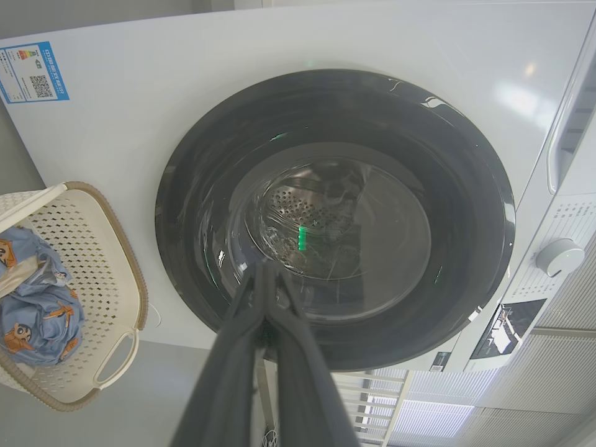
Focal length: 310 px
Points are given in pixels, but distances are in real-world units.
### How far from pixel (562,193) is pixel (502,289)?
16.2 cm

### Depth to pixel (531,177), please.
37.7 cm

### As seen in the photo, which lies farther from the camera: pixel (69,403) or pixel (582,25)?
Pixel (69,403)

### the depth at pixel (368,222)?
47.8 cm

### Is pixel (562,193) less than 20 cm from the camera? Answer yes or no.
No

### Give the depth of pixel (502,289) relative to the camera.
47.8 cm

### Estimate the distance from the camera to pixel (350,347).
52.4 cm

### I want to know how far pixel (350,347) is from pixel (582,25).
48.7 cm

